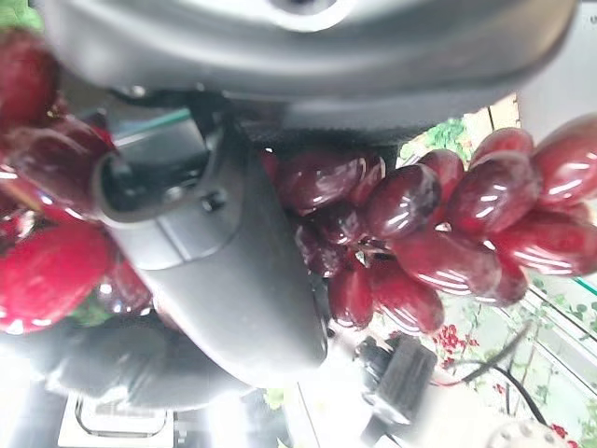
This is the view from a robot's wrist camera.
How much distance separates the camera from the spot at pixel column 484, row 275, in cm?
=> It's about 8.0 centimeters away.
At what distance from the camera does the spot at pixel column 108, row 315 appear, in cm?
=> It's 8.4 centimeters away.
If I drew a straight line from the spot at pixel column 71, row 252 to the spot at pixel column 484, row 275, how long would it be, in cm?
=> About 12.4 centimeters.
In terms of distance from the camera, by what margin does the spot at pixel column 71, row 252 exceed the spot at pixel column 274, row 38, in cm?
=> Depth difference is 4.9 centimeters.
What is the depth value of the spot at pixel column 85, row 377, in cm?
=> It's 8.6 centimeters away.
